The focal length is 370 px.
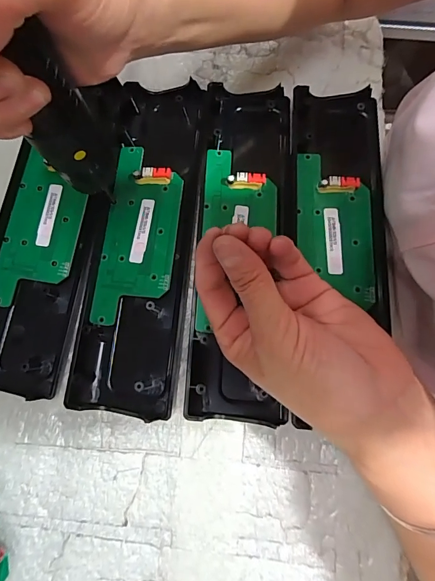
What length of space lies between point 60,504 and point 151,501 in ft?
0.193

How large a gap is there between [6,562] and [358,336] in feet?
0.805

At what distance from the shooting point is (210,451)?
0.849ft

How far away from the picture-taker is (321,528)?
0.258m

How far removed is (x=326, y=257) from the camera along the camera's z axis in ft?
0.885

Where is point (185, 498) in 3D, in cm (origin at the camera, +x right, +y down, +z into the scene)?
(-2.3, 12.9, 25.2)

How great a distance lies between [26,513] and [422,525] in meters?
0.228

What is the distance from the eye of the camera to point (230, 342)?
207 mm

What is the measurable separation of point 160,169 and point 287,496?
236 millimetres

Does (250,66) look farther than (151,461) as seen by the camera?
Yes

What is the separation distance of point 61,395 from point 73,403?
0.023 m

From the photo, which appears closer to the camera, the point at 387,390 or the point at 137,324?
the point at 387,390

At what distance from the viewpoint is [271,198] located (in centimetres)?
27.3

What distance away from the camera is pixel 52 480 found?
0.818ft

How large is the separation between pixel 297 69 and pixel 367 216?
0.143 metres

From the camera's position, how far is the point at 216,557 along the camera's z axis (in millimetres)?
251

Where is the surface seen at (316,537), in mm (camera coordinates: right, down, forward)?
(59, 150, 259)

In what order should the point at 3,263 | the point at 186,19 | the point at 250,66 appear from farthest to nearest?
the point at 250,66 → the point at 3,263 → the point at 186,19

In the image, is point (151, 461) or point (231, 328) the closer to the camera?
point (231, 328)

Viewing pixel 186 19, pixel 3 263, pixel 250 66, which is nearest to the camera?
pixel 186 19

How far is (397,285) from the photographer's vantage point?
27.8cm

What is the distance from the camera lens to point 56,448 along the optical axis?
0.252m

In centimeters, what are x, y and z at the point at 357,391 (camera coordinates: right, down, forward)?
(5.9, 4.1, 17.4)
